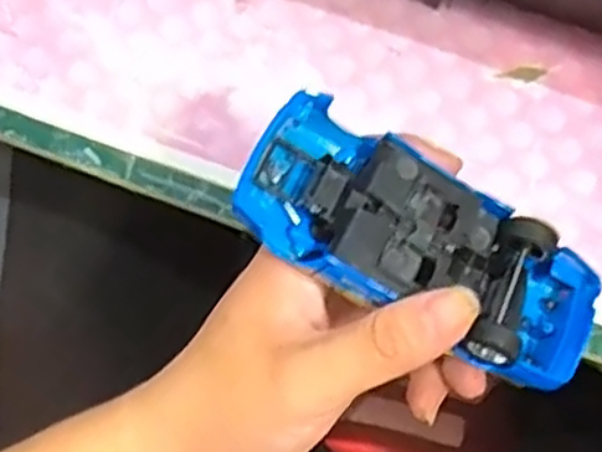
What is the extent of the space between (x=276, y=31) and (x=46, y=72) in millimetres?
113

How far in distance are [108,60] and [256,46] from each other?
72 millimetres

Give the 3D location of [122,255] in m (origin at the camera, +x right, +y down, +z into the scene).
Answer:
(-0.104, 0.017, 0.505)

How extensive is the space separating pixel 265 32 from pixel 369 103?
59 millimetres

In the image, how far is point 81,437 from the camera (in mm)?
315

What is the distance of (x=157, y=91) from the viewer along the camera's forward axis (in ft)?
1.34

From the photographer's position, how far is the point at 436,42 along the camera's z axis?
1.317ft

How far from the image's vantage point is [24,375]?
0.51m

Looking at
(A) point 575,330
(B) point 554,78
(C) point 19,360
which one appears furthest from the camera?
(C) point 19,360

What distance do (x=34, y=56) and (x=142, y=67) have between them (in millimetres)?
54

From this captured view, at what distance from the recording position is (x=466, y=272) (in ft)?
1.00

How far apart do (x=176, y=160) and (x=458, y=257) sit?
0.516ft

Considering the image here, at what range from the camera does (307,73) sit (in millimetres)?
401

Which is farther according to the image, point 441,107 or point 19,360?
point 19,360

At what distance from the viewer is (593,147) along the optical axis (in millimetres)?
388

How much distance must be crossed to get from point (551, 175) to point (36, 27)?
0.838ft

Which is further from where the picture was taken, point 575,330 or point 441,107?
point 441,107

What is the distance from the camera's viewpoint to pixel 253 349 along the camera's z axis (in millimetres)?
285

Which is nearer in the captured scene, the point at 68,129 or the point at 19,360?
the point at 68,129

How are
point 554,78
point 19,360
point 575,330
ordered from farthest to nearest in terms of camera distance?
point 19,360
point 554,78
point 575,330

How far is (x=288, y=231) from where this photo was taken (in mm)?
293

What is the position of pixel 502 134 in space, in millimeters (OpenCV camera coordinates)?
(93, -42, 395)

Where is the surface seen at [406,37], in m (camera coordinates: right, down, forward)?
(0.050, -0.089, 0.403)
